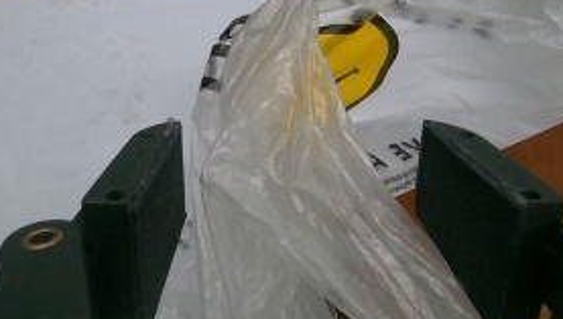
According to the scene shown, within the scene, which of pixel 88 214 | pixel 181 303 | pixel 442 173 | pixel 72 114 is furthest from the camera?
pixel 72 114

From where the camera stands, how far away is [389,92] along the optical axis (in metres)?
0.29

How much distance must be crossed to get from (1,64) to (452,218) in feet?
1.07

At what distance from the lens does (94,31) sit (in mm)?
341

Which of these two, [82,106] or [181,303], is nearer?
[181,303]

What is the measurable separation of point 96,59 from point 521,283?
0.32 metres

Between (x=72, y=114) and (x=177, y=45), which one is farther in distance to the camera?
(x=177, y=45)

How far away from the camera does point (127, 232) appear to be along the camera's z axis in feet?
0.22

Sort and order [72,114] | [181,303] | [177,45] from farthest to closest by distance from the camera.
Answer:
[177,45], [72,114], [181,303]

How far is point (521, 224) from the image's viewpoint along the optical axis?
71mm

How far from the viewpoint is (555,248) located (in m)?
0.07

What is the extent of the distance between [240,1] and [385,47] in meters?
0.20

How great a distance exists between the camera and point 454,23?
24.8 cm

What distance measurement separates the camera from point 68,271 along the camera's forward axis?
0.06 metres

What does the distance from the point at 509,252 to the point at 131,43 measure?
1.060 ft

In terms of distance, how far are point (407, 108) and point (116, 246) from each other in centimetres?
25.6

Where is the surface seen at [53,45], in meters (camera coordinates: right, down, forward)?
(-0.175, -0.087, 0.323)

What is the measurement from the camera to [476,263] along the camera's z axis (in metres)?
0.08

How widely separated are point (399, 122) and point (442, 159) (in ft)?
0.69

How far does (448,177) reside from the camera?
0.09 m

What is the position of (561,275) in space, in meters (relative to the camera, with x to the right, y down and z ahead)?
(0.041, 0.017, 0.068)

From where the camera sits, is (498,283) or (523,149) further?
(523,149)

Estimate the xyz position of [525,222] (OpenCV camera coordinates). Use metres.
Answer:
(0.037, 0.010, 0.071)
